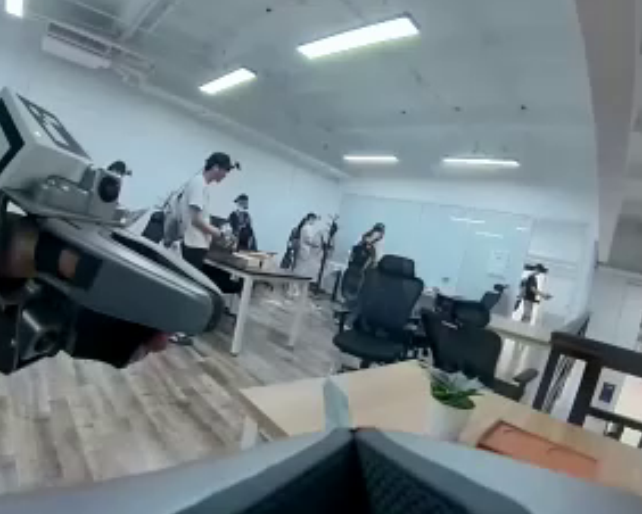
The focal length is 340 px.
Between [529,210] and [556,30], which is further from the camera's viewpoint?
[529,210]

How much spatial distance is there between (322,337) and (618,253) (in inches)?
245.24

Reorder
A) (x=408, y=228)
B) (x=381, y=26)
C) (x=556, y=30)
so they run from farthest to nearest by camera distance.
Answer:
(x=408, y=228) > (x=556, y=30) > (x=381, y=26)

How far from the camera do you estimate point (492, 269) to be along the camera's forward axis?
5.360 meters

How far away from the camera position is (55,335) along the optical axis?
0.619ft

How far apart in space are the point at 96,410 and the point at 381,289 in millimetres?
2278

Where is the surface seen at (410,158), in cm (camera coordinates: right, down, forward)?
(168.2, -188.0, 619.9)

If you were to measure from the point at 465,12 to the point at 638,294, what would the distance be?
6.172m

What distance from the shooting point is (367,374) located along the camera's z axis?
1108 millimetres

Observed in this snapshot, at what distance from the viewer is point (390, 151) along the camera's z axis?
21.103ft

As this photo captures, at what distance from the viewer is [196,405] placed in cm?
203.3

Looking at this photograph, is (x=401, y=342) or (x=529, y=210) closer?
(x=401, y=342)

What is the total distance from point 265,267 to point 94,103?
3.740m

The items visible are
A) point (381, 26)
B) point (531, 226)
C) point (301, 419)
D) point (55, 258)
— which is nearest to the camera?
point (55, 258)

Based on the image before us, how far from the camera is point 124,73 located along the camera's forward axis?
4283 millimetres

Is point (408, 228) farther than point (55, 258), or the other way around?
point (408, 228)

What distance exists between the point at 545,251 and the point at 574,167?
1509mm

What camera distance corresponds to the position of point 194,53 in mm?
4870

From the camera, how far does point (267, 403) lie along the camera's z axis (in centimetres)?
75.6

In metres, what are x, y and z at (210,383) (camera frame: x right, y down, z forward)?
(-0.807, 0.911, 2.378)

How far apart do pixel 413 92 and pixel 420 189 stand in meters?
1.895

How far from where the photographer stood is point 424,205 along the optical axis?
19.772 ft

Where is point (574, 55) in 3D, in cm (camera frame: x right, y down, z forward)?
(271.6, -221.7, 283.9)
